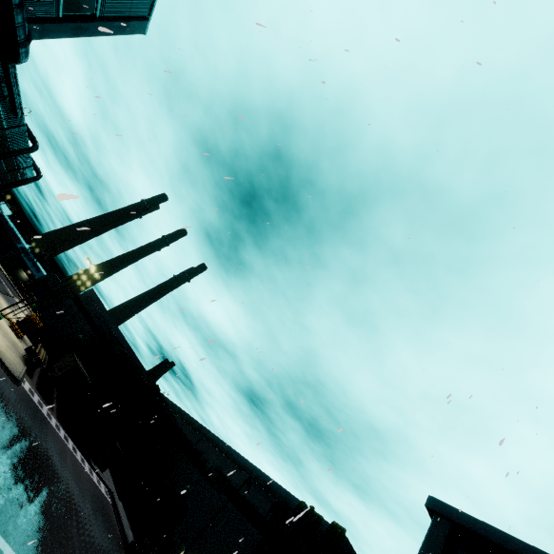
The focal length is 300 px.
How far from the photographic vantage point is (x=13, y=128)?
44115mm

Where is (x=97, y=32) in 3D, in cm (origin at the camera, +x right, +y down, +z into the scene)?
(-855, -1163, 1392)

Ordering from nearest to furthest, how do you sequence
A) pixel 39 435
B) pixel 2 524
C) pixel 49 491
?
pixel 2 524, pixel 49 491, pixel 39 435

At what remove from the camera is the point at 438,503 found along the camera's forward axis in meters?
19.5

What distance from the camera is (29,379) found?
30951 mm

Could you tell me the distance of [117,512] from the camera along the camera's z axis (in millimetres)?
29008

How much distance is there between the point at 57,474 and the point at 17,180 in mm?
64799

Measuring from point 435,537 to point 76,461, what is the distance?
28838 mm

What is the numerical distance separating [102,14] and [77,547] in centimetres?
2653

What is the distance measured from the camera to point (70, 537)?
16.4 m

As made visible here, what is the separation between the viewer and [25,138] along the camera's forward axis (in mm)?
48162

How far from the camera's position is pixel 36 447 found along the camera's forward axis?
65.7ft

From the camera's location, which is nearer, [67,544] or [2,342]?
[67,544]

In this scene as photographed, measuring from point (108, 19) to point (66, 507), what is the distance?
26509mm

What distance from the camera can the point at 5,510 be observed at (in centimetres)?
1213

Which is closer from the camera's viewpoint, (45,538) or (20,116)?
(45,538)

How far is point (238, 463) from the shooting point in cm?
3081

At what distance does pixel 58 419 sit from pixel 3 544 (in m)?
24.8

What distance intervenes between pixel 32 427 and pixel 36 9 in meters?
25.1

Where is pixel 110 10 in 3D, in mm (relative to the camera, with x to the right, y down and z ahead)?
(-7630, -12203, 13387)

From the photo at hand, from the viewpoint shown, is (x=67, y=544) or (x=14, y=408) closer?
(x=67, y=544)

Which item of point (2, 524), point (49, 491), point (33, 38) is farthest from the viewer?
point (49, 491)

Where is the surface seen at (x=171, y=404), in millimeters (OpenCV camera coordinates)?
(-17001, 20285, 49268)
